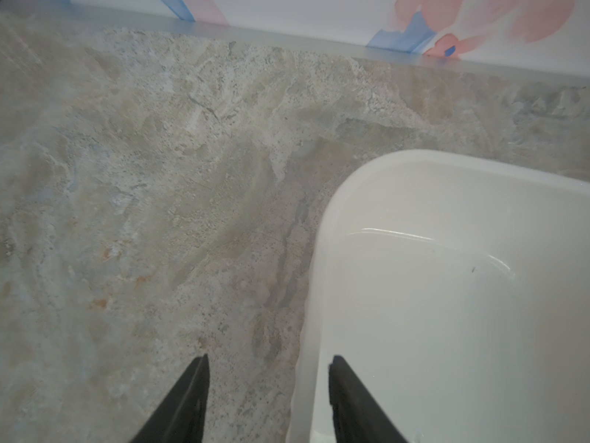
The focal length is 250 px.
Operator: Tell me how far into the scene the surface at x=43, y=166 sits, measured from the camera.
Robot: 15.0 cm
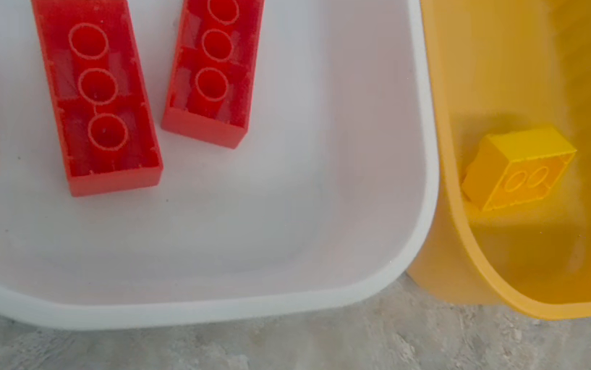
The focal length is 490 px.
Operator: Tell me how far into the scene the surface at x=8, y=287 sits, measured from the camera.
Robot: 12.1 cm
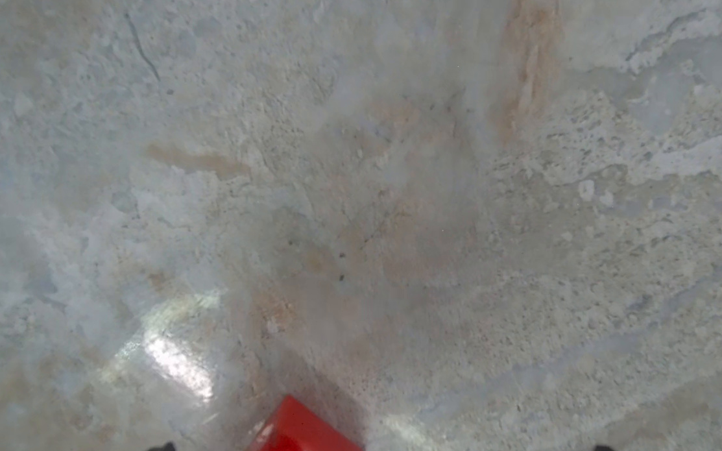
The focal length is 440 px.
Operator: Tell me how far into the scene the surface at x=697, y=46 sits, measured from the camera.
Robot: 13.6 cm
